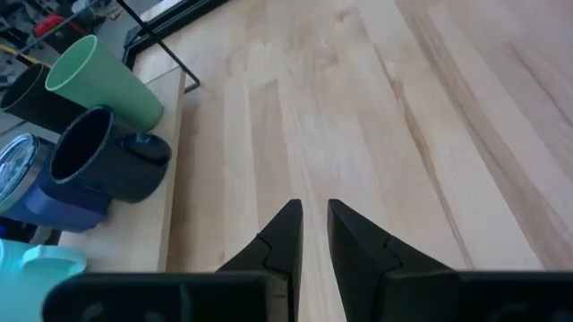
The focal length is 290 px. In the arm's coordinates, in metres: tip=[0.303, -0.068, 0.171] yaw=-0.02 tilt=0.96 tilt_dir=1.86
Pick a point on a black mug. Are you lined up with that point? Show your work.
Black mug: pixel (108, 157)
Going straight down, the gripper lands at: (382, 285)
Offset right in the image ≈ -0.247 m
Offset up in the image ≈ 0.124 m
Image right, in the arm's axes = (cos(yaw), sin(yaw)) = (cos(-0.02), sin(-0.02)) = (1.000, -0.020)
Image up, in the arm's axes = (-sin(yaw), cos(yaw)) = (0.020, 1.000)
Move = offset right × image right + offset up × image up = -0.247 × (1.000, -0.020) + 0.124 × (0.020, 1.000) = (-0.245, 0.129) m
Target = tip + move = (0.303, -0.068) + (-0.245, 0.129) = (0.058, 0.061) m
Length of the move = √((-0.245)² + 0.129²) = 0.277 m
Lined up (within 0.02 m)? 0.277 ≥ 0.02, so no
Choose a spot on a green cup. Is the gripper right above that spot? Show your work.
Green cup: pixel (90, 79)
Going straight down, the gripper lands at: (382, 285)
Offset right in the image ≈ -0.273 m
Offset up in the image ≈ 0.218 m
Image right, in the arm's axes = (cos(yaw), sin(yaw)) = (cos(-0.02), sin(-0.02)) = (1.000, -0.020)
Image up, in the arm's axes = (-sin(yaw), cos(yaw)) = (0.020, 1.000)
Move = offset right × image right + offset up × image up = -0.273 × (1.000, -0.020) + 0.218 × (0.020, 1.000) = (-0.269, 0.223) m
Target = tip + move = (0.303, -0.068) + (-0.269, 0.223) = (0.034, 0.155) m
Length of the move = √((-0.269)² + 0.223²) = 0.349 m
Lined up (within 0.02 m)? 0.349 ≥ 0.02, so no
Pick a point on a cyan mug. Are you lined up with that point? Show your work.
Cyan mug: pixel (37, 266)
Going straight down, the gripper lands at: (382, 285)
Offset right in the image ≈ -0.324 m
Offset up in the image ≈ 0.022 m
Image right, in the arm's axes = (cos(yaw), sin(yaw)) = (cos(-0.02), sin(-0.02)) = (1.000, -0.020)
Image up, in the arm's axes = (-sin(yaw), cos(yaw)) = (0.020, 1.000)
Move = offset right × image right + offset up × image up = -0.324 × (1.000, -0.020) + 0.022 × (0.020, 1.000) = (-0.324, 0.028) m
Target = tip + move = (0.303, -0.068) + (-0.324, 0.028) = (-0.021, -0.040) m
Length of the move = √((-0.324)² + 0.028²) = 0.325 m
Lined up (within 0.02 m)? 0.325 ≥ 0.02, so no
